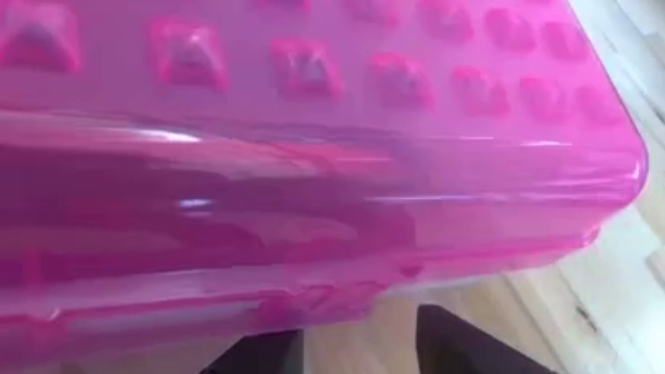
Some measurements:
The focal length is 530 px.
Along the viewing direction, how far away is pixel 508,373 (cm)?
Maybe 7.2 cm.
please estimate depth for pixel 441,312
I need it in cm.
9.8 cm, roughly.
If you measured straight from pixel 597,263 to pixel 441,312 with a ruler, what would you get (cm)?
I get 12.5 cm.
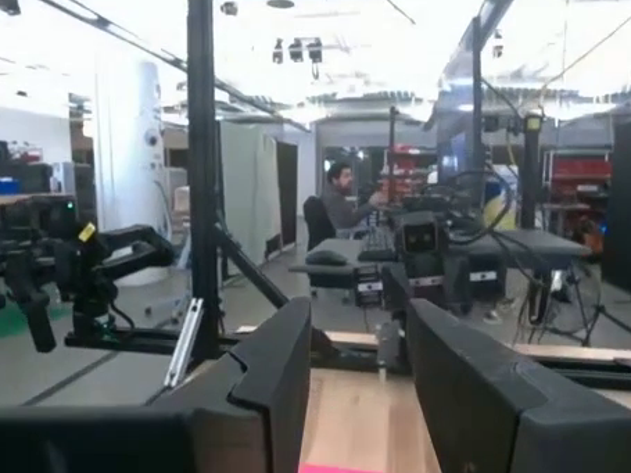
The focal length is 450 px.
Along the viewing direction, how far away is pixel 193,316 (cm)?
Maybe 75.8 cm.
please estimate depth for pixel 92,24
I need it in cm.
404.7 cm, roughly.
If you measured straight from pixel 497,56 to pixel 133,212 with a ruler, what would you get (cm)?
I get 396.8 cm.
